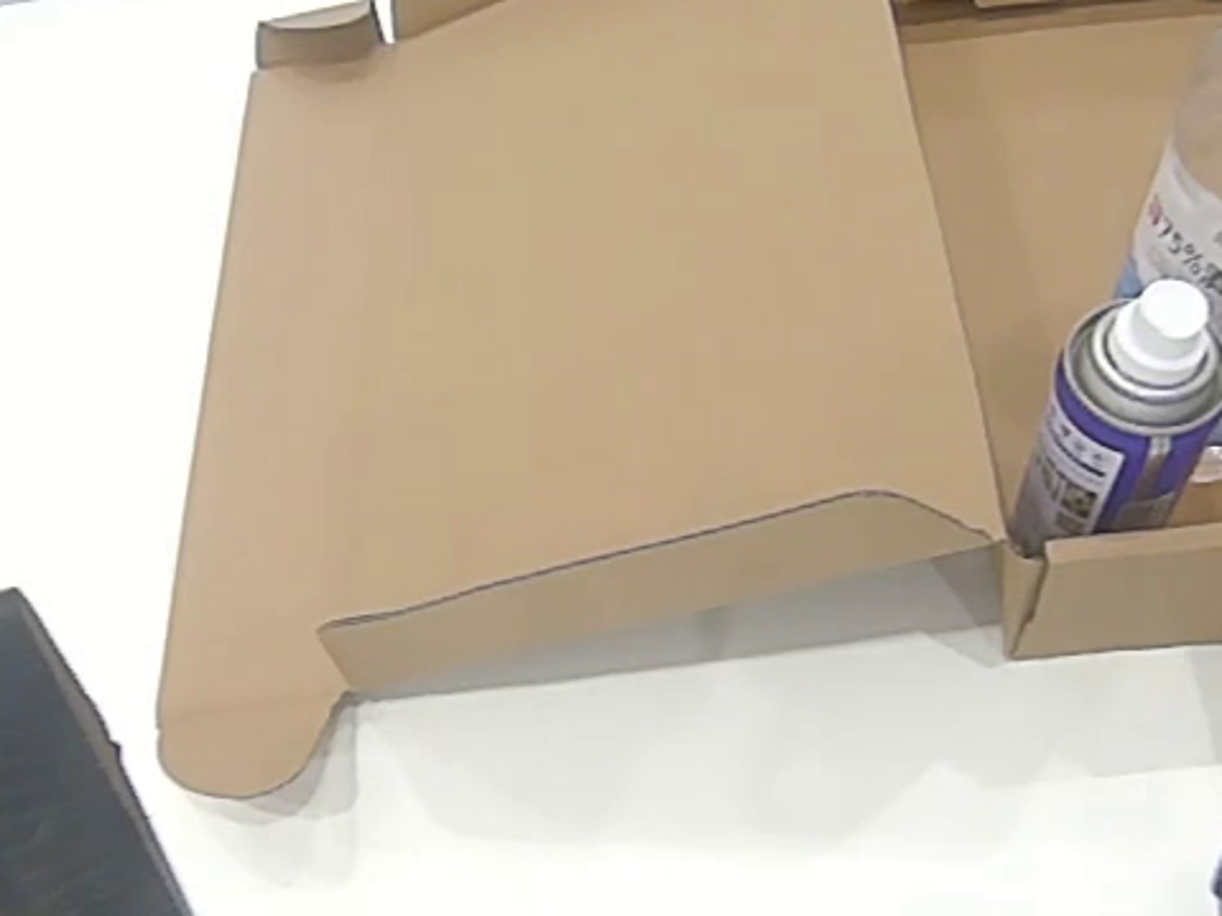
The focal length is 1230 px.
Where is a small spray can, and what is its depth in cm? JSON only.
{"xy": [1144, 373], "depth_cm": 30.3}
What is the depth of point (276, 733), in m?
0.38
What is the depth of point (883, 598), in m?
0.40
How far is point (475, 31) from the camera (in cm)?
50.7
